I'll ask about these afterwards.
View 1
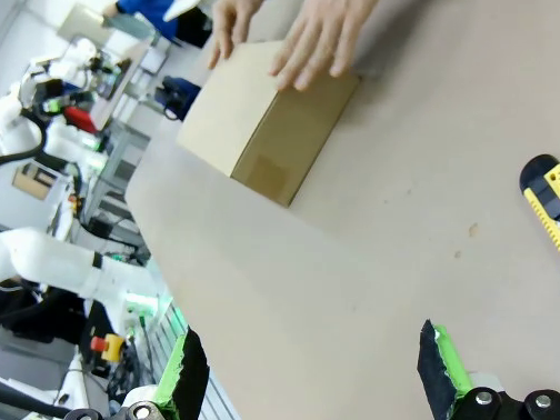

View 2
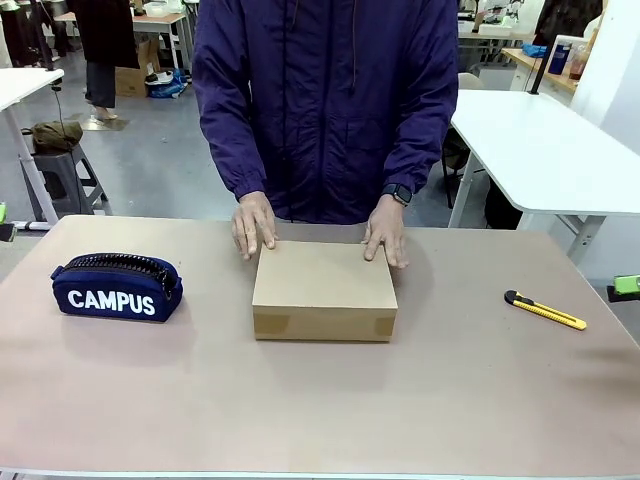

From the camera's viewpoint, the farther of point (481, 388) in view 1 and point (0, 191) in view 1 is point (0, 191) in view 1.
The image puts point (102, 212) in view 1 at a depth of 2425 mm.
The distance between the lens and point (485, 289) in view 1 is 266 mm.
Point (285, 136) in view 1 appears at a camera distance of 465 mm.
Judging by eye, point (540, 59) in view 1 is 289 mm from the camera.
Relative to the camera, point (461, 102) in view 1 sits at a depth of 345 mm.
